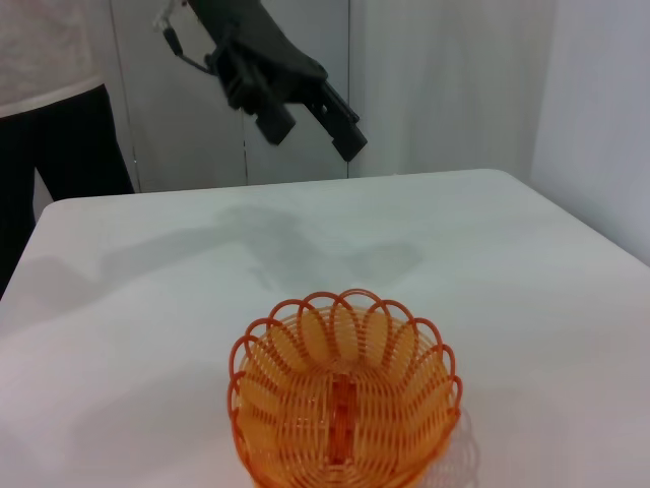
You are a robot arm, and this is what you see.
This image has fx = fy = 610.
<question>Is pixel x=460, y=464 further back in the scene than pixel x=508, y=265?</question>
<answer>no</answer>
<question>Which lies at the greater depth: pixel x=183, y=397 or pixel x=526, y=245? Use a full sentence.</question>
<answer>Between pixel x=183, y=397 and pixel x=526, y=245, the object deeper in the scene is pixel x=526, y=245.</answer>
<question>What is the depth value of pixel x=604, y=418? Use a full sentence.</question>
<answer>Looking through the camera, pixel x=604, y=418 is about 0.424 m away.</answer>
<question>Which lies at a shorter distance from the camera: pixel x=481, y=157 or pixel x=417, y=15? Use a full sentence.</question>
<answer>Comparing pixel x=481, y=157 with pixel x=417, y=15, the nearer to the camera is pixel x=481, y=157.</answer>
